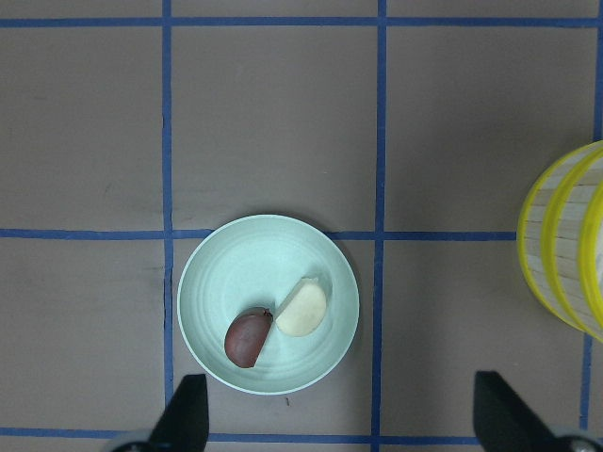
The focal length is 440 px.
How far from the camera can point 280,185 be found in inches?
19.52

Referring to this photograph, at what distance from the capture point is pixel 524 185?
19.29 inches

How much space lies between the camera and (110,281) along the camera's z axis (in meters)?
0.51

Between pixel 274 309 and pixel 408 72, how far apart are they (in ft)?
0.99

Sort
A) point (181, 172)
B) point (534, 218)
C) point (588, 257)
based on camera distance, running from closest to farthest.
point (588, 257) < point (534, 218) < point (181, 172)

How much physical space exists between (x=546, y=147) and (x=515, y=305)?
18.1 cm

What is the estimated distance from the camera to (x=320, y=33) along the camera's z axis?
477 millimetres

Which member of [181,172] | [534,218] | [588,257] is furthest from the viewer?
[181,172]

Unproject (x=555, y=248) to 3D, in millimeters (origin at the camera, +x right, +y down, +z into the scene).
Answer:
(235, 22, 420)

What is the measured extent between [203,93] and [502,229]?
1.203ft

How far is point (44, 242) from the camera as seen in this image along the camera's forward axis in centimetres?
51.1

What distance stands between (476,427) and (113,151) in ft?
1.55

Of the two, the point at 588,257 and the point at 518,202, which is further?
the point at 518,202

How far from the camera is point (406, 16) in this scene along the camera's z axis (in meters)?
0.47

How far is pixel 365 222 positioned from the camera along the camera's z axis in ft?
1.64

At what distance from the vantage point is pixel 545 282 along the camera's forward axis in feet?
1.47

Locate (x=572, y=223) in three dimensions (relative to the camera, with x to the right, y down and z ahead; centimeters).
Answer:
(23.8, -0.1, 39.8)

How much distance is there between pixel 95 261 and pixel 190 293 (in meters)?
0.12

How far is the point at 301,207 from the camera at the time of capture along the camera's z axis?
498 millimetres

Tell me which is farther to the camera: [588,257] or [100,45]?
[100,45]

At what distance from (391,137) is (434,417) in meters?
0.33

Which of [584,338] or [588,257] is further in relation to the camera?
[584,338]

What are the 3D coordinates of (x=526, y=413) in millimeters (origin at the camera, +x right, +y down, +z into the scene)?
(58, 51, 117)
